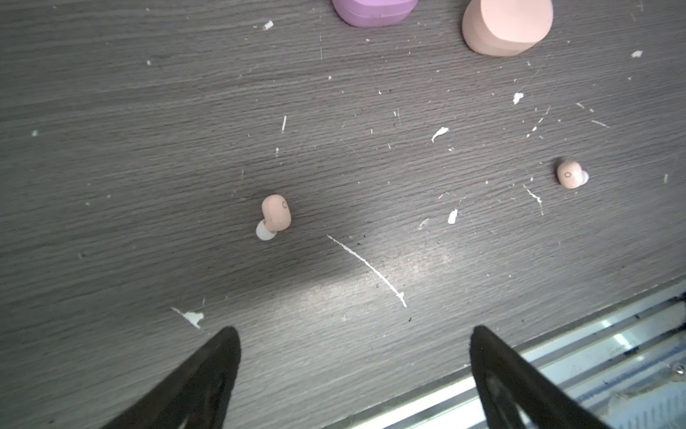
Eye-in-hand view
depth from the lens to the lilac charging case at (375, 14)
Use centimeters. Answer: It's 14.8 cm away.
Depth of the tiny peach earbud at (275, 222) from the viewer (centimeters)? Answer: Looks like 14.6 cm.
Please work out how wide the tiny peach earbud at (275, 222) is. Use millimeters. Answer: Just about 16 mm.
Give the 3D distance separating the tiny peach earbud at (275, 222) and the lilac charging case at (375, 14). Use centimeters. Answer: Around 13.5 cm.
